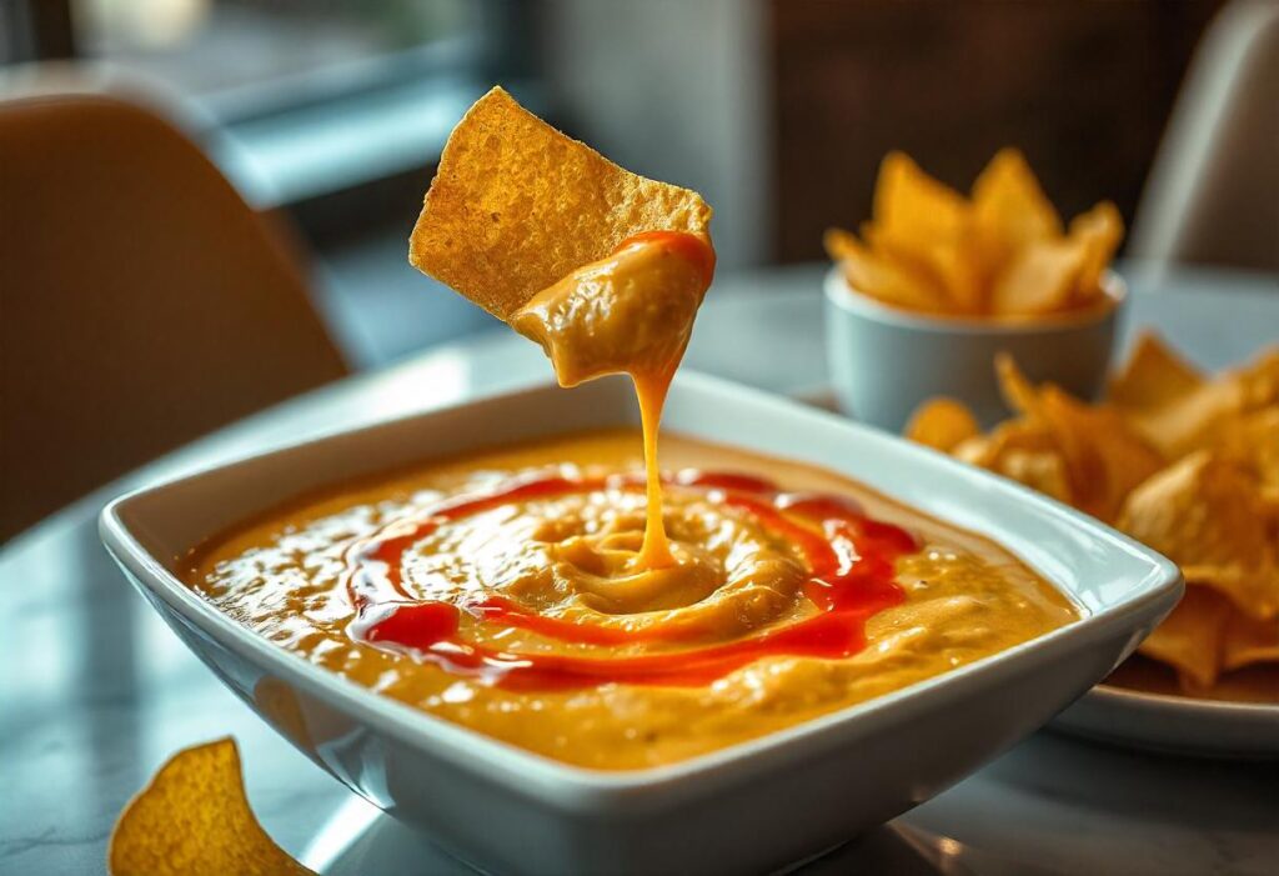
Input: what depth is the tortilla chip on plate near (1192, 637) at
(Unit: centimeters) No need to be exact. Just the number.
Output: 55
Input: Say whether the bowl rim near (643, 779) is located less than 56 cm from the camera that shot this. (Y/N)
Output: Y
Input: Distance between the tortilla chip on plate near (1192, 637) and point (490, 230) please
(Unit: centimeters) No need to be exact. Just the number.
Output: 17
Input: So is the tortilla chip near (532, 206) further from the camera than 22 cm, would you say? (Y/N)
Output: Y
Input: Estimate the camera's range to point (290, 459). (Unit: centimeters) No need to be exact. Just the number.
Output: 59
Input: Guess how far point (572, 330) is from the lens. (Unit: centimeters) No need to be exact. Just the number.
Output: 50
Input: For the log: distance between the bowl rim near (643, 779) and point (572, 330), in centimeters? No need to be exact. Just the number.
Output: 11
Input: Need depth of point (1199, 584) from the camera. (Unit: centimeters) No need to be exact. Just the number.
Output: 56
